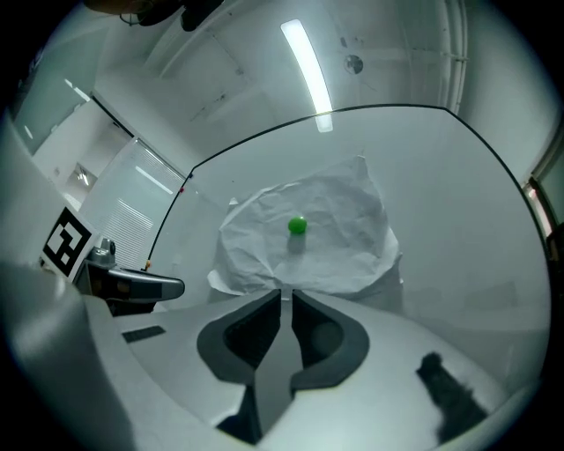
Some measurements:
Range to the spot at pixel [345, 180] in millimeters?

Looks like 213 mm.

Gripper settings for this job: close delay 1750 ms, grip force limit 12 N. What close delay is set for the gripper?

1750 ms

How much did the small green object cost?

Can't tell from the photo.

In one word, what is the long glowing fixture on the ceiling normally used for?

Lighting

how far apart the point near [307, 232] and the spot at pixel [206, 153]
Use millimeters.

Roughly 2671 mm in a straight line.

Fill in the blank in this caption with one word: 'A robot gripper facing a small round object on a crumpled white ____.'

Sheet

